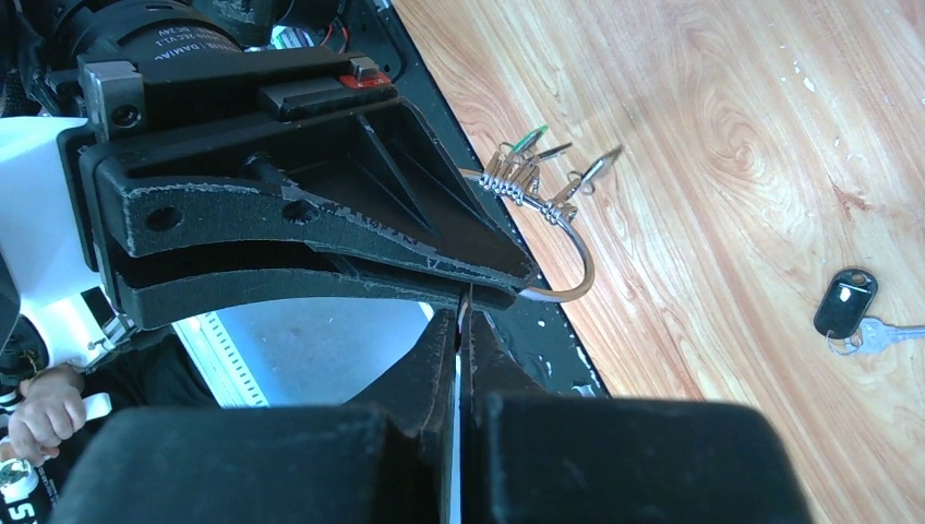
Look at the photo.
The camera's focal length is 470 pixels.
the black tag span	0.05 m
